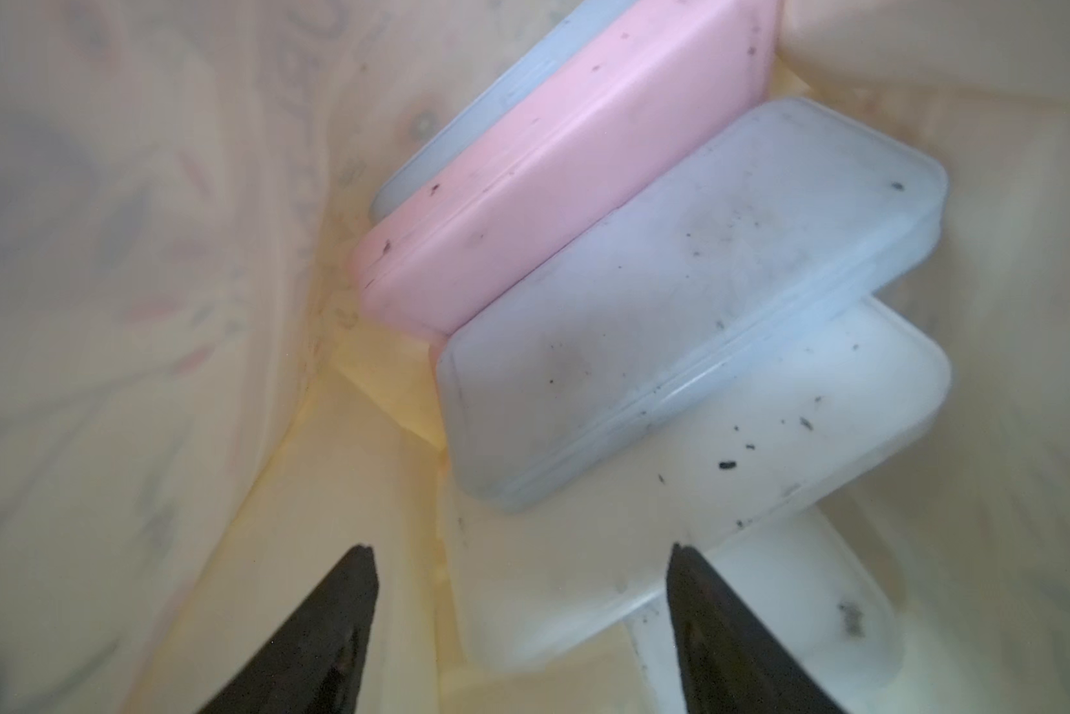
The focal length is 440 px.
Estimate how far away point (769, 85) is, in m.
0.188
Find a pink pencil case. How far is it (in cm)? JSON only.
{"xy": [576, 158], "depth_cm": 18.1}
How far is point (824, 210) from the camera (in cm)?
15.5
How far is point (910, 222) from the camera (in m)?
0.144
